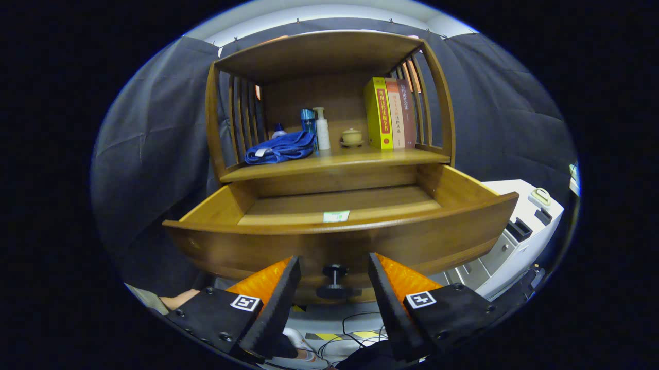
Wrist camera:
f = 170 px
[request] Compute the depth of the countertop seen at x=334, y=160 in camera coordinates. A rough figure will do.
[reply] 15 inches
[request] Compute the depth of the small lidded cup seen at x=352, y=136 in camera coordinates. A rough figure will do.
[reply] 24 inches
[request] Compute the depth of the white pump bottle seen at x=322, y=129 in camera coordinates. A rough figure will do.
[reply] 24 inches
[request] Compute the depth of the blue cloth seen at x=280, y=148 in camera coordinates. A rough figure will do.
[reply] 17 inches
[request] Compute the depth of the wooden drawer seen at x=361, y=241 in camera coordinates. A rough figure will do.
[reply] 6 inches
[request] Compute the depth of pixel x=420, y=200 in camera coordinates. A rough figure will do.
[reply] 16 inches
